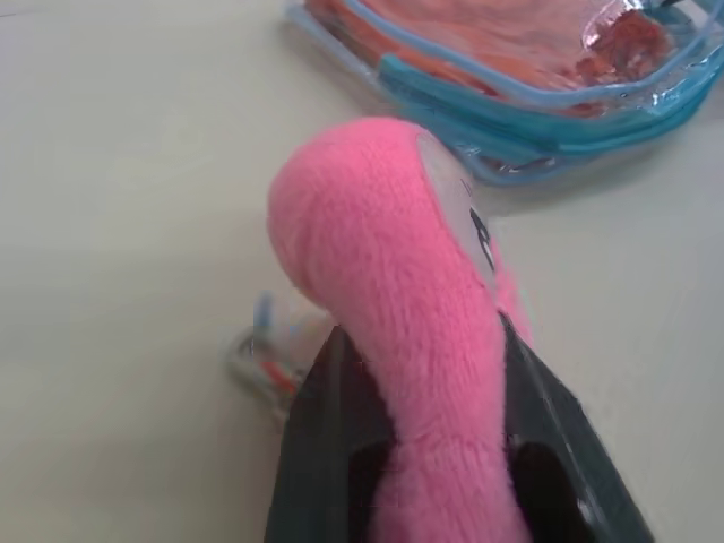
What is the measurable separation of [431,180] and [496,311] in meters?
0.023

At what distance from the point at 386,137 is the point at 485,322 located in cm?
3.4

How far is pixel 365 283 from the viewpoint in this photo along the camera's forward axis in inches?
2.50

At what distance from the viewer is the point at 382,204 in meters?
0.066

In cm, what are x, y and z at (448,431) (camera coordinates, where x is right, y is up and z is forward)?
(1.1, -2.0, 5.5)

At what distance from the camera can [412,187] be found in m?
0.068

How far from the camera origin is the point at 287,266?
7.7 cm

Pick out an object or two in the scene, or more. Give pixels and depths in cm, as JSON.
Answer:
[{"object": "pink plush toy", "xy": [396, 272], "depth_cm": 6.2}]

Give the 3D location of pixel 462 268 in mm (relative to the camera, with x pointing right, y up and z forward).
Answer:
(14, 1, 63)

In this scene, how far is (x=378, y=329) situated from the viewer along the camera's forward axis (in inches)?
2.42

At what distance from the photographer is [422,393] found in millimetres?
57

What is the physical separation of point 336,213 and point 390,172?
0.011 meters

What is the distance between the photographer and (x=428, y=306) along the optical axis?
0.060m

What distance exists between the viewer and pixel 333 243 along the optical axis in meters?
0.067
